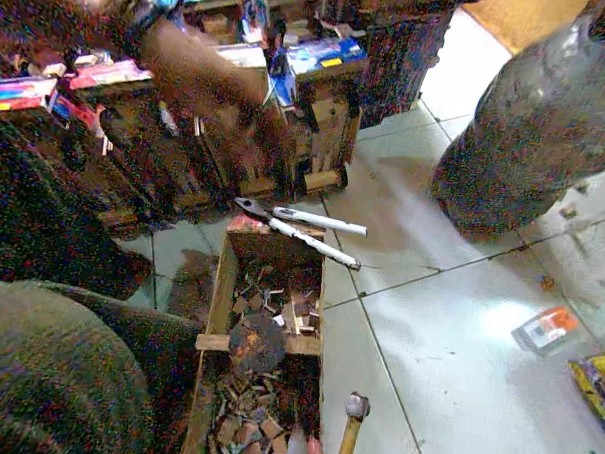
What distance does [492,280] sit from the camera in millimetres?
535

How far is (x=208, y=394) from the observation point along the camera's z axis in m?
0.374

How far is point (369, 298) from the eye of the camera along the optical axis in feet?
1.741

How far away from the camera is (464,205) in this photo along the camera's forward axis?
561 millimetres

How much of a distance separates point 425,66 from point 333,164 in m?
0.338

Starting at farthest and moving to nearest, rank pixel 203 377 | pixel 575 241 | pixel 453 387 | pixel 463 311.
pixel 575 241 → pixel 463 311 → pixel 453 387 → pixel 203 377

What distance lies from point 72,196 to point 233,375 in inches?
14.40

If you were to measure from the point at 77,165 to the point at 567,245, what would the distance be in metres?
0.924

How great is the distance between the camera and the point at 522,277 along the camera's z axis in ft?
1.745

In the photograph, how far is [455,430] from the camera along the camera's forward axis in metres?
0.435

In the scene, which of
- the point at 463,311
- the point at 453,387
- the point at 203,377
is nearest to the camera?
the point at 203,377

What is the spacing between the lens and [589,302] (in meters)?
0.504

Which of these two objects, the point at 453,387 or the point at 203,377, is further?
the point at 453,387

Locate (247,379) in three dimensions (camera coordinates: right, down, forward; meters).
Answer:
(-0.078, 0.220, 0.385)

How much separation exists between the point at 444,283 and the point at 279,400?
386 millimetres

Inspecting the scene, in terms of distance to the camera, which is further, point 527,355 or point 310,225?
point 527,355

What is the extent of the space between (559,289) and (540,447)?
285mm

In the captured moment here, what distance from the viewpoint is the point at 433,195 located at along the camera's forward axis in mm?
583

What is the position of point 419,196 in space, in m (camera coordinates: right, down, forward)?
(0.264, -0.067, 0.594)

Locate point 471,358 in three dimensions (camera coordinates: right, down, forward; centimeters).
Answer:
(30.6, 23.8, 47.5)

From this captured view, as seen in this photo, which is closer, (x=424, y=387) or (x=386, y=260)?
(x=424, y=387)

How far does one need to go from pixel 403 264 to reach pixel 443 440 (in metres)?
0.300

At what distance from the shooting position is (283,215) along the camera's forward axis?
1.365ft
